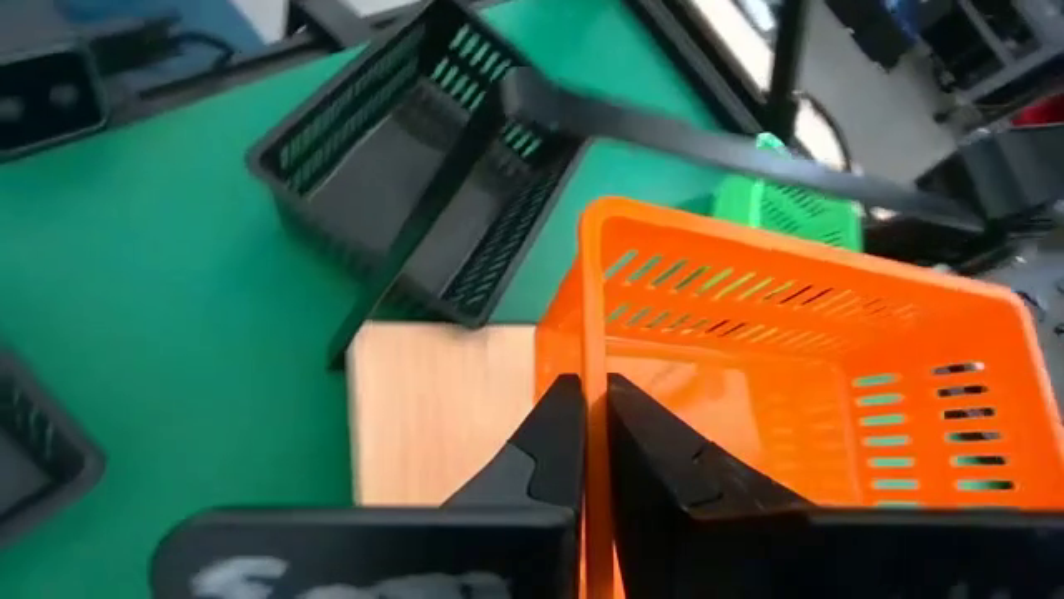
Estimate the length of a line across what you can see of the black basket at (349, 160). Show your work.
Physical span ≈ 10.9 cm
Opposite edges: (333, 78), (528, 242)
Apparent span = √((528 − 333)² + (242 − 78)²) = 255 px
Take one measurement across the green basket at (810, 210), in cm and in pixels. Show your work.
Physical span ≈ 11.6 cm
Opposite edges: (715, 193), (859, 227)
Apparent span = √((859 − 715)² + (227 − 193)²) = 148 px
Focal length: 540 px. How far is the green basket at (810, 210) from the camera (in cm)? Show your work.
Distance = focal length × physical span ÷ apparent span = 540 × 11.6 ÷ 148 = 42.3 cm
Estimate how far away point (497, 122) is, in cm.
10.9
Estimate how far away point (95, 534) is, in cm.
18.0
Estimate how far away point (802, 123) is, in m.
0.532
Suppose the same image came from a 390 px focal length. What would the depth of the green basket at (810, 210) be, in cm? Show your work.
Distance = focal length × physical span ÷ apparent span = 390 × 11.6 ÷ 148 = 30.6 cm
